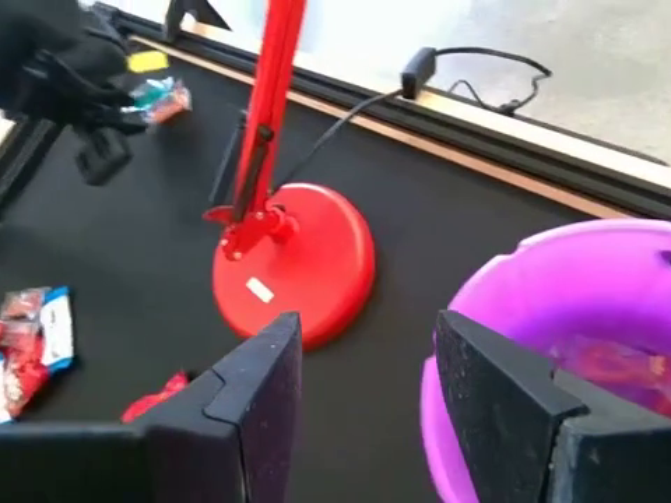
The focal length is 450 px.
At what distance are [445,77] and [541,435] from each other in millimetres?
1539

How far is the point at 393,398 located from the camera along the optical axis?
1.140 ft

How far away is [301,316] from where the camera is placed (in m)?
0.366

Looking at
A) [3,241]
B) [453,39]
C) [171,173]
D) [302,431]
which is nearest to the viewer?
[302,431]

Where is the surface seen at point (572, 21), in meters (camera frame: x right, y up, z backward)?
(0.709, 0.689, -1.352)

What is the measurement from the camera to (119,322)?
467 mm

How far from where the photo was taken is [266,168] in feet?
1.056

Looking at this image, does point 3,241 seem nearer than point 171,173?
No

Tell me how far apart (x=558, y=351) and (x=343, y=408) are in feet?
0.538

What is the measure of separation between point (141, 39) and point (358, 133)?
0.362 meters

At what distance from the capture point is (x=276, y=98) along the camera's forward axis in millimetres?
288

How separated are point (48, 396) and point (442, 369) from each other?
50.9 centimetres

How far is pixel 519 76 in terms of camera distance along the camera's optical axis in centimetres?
135.9

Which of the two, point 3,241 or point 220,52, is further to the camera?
point 3,241

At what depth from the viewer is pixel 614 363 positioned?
0.286 metres

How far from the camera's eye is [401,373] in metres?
0.351

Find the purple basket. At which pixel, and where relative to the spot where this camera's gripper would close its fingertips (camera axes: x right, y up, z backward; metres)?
(604, 245), offset (0.119, 0.022, -0.109)

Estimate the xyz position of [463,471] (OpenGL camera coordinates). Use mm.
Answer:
(58, -100, -205)
